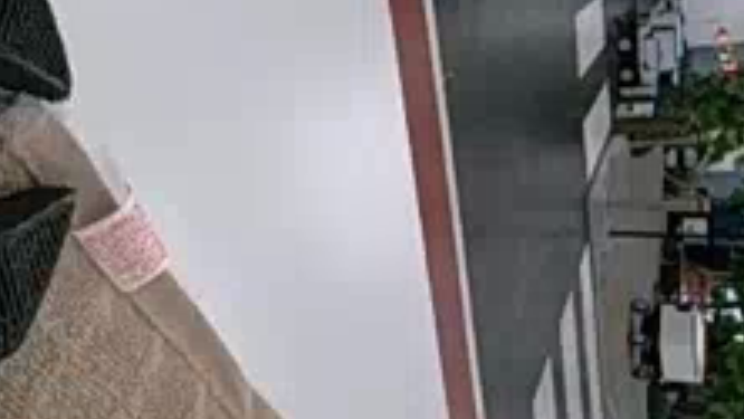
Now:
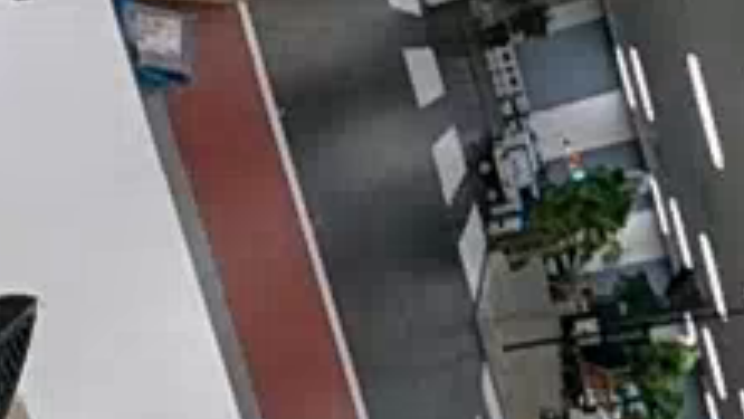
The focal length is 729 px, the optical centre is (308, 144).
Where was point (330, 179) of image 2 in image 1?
[467, 33]
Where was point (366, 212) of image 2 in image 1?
[498, 74]
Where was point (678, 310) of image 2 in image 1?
out of view
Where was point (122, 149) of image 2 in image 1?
out of view
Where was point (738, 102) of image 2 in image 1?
out of view
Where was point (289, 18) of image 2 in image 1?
out of view
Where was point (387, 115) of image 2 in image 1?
out of view
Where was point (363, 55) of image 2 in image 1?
out of view
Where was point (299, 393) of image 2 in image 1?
hidden
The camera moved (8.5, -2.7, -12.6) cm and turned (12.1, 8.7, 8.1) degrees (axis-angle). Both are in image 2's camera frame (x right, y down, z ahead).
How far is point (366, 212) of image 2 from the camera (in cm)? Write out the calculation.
Match in image 1: (498, 74)
Lens distortion: small
With the camera's turn undone = (498, 74) rotated by (-12.1, -8.7, -8.1) degrees = (383, 210)
Shift in x = 383 - 366 = 17 px
Pixels from centre = 383 - 308 = 75 px
Depth = (focal length * move right - pixels from centre * move ahead) / shift = (729 * 8.5 - 75 * (-12.6)) / 17 = (6196.5 - (-945)) / 17 = 7141.5 / 17 = 420.1 cm
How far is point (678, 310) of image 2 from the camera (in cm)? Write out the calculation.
Match in image 1: out of view, so can't triangulate
Estimated depth ~ 613.9 cm
